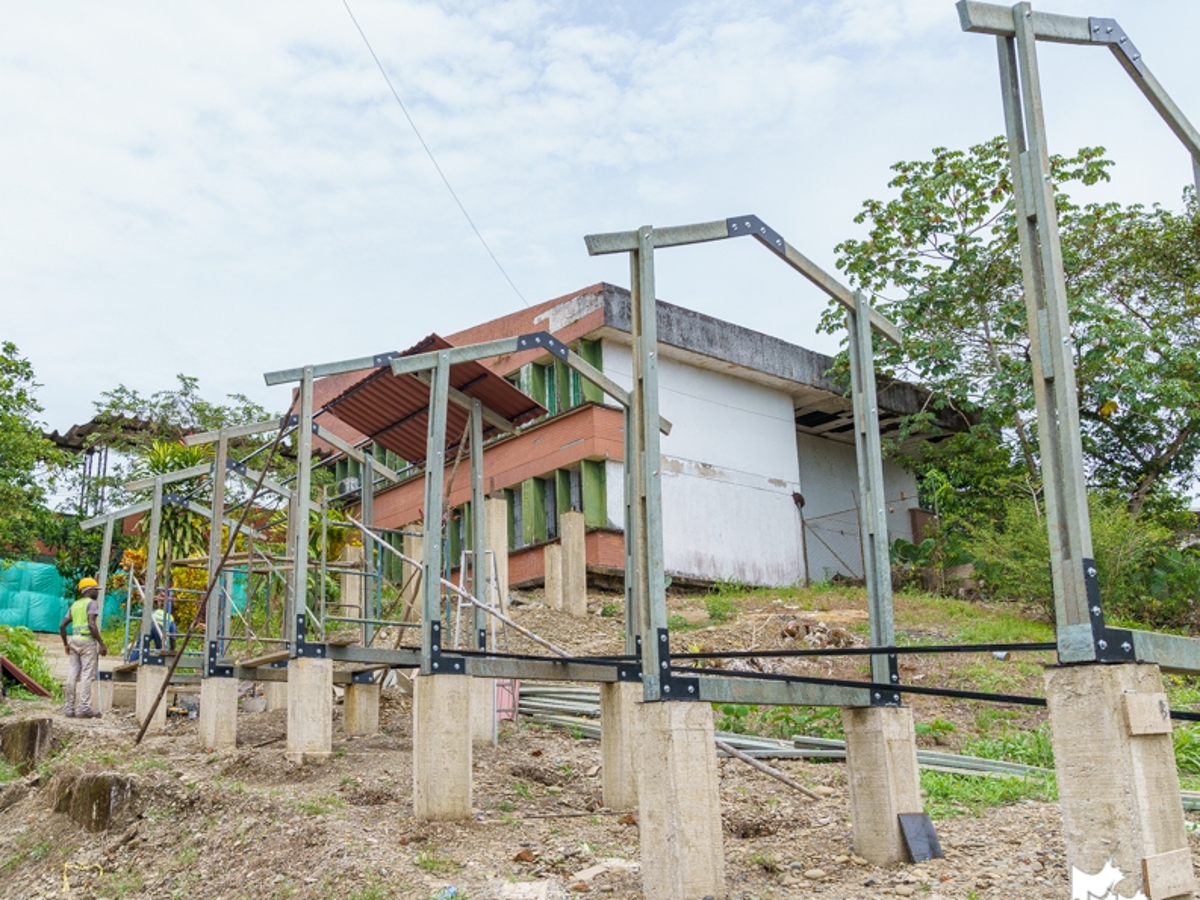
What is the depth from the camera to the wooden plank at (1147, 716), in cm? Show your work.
Opposite edges: (1124, 712), (1170, 712)
Actual size across the line of sight ≈ 14.9 cm
Size in pixels = 1170 − 1124 = 46 px
Focal length ≈ 1130 px
Depth = focal length × actual size ÷ size in pixels = 1130 × 14.9 ÷ 46 = 366.0 cm
